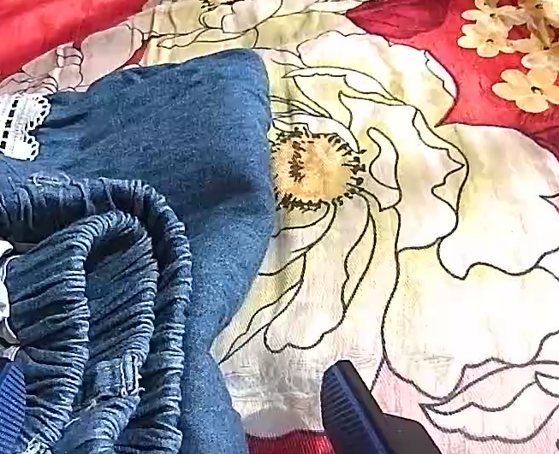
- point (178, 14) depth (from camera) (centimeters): 28.7
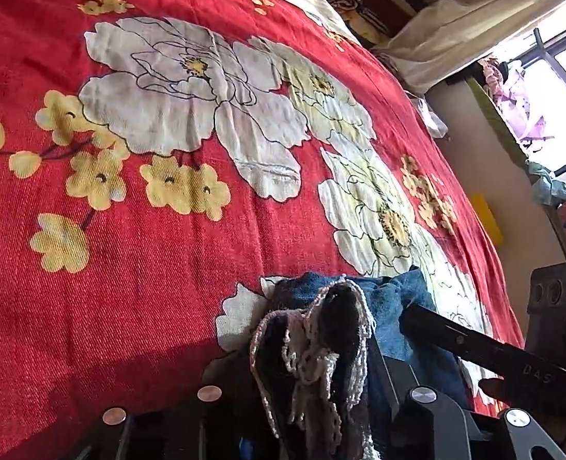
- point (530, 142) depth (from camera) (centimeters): 170.4
